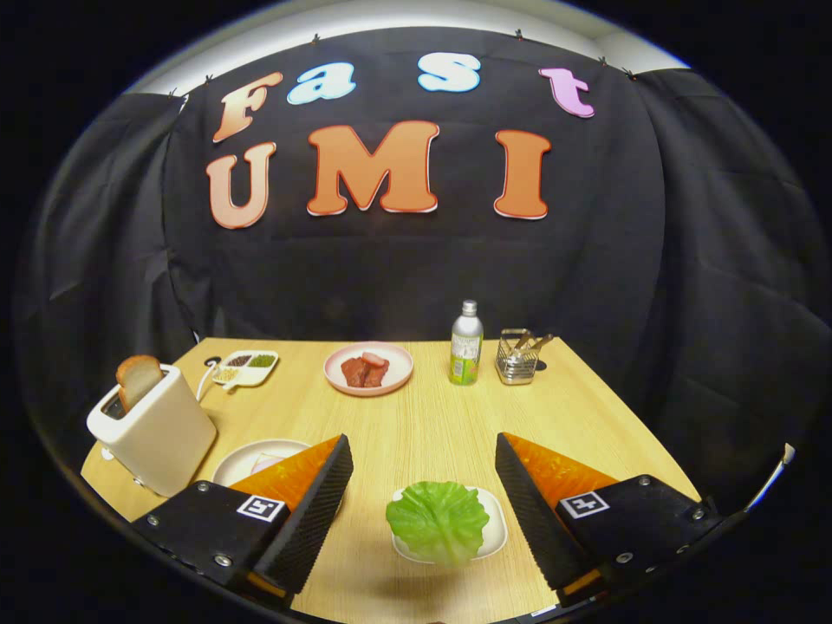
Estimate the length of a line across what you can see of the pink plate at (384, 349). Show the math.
Physical size ~ 20.5 cm
Edge pixels: (324, 368), (412, 368)
Size in pixels = 412 - 324 = 88 px
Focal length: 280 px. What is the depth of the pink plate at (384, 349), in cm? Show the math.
Depth = focal length * physical size / size in pixels = 280 * 20.5 / 88 = 65.2 cm
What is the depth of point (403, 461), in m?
0.389
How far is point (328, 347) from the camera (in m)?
0.749
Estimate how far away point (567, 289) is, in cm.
77.2
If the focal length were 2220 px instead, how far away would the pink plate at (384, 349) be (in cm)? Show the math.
Depth = focal length * physical size / size in pixels = 2220 * 20.5 / 88 = 517.2 cm
